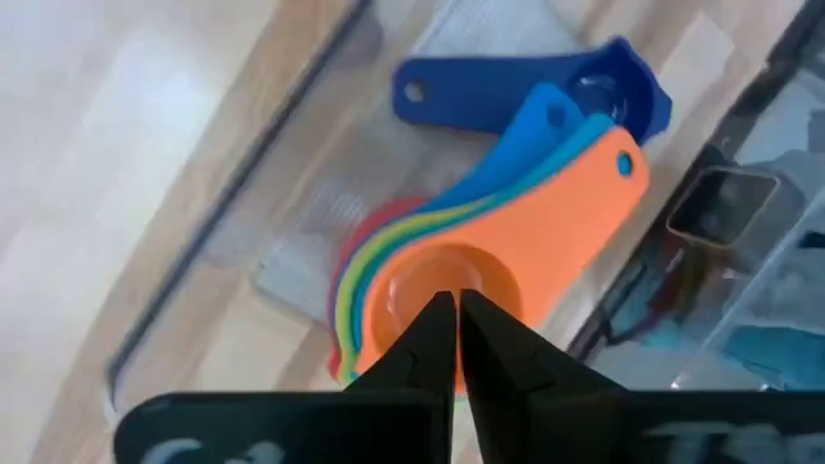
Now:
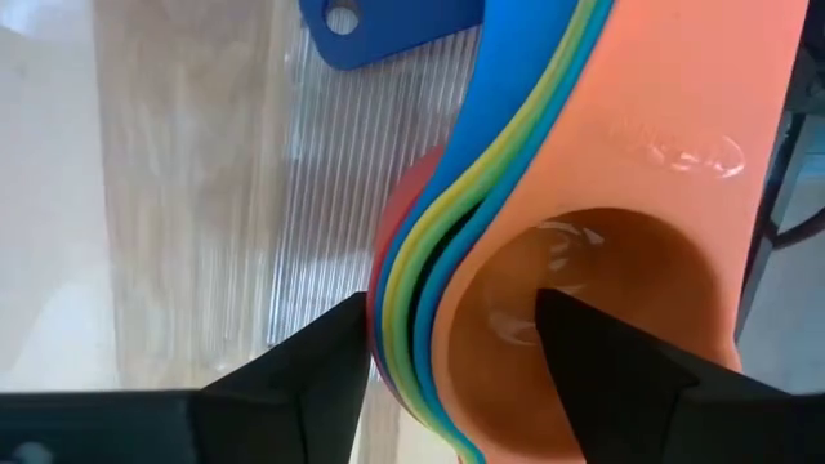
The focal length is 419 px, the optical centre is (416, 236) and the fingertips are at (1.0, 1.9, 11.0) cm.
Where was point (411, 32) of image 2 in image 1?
[453, 119]
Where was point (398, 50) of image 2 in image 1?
[440, 125]
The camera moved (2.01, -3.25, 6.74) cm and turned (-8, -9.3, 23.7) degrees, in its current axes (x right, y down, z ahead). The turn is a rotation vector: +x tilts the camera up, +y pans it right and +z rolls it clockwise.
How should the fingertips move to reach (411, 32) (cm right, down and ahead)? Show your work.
Same point in image 1: (453, 119)
Lens distortion: small
Corrected for the turn = (453, 119) rotated by (8, 9.3, -23.7) degrees = (458, 32)
Shift in x = 458 − 411 = 47 px
Pixels from centre = 458 − 416 = 42 px
Depth = (focal length × move right − pixels from centre × move ahead) ÷ shift = (419 × 2.01 − 42 × 6.74) ÷ 47 = (842.19 − 283.08) ÷ 47 = 559.11 ÷ 47 = 11.9 cm
Right of the camera = (x − centre x) × depth ÷ focal length = (411 − 416) × 11.9 ÷ 419 = -0.1 cm
Down from the camera = (y − centre y) × depth ÷ focal length = (32 − 236) × 11.9 ÷ 419 = -5.8 cm
From the fingertips = (right, down, depth) − fingertips = (-0.1, -5.8, 11.9) − (1.0, 1.9, 11.0) = (-1.1, -7.7, 0.9) cm
Between the fingers? no
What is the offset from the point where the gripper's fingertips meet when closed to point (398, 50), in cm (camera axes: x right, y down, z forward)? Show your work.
Same point in image 1: (440, 125)
Lens distortion: small
Corrected for the turn = (440, 125) rotated by (8, 9.3, -23.7) degrees = (448, 44)
Shift in x = 448 − 398 = 50 px
Pixels from centre = 448 − 416 = 32 px
Depth = (focal length × move right − pixels from centre × move ahead) ÷ shift = (419 × 2.01 − 32 × 6.74) ÷ 50 = (842.19 − 215.68) ÷ 50 = 626.51 ÷ 50 = 12.5 cm
Right of the camera = (x − centre x) × depth ÷ focal length = (398 − 416) × 12.5 ÷ 419 = -0.5 cm
Down from the camera = (y − centre y) × depth ÷ focal length = (50 − 236) × 12.5 ÷ 419 = -5.5 cm
From the fingertips = (right, down, depth) − fingertips = (-0.5, -5.5, 12.5) − (1.0, 1.9, 11.0) = (-1.5, -7.4, 1.5) cm
Between the fingers? no
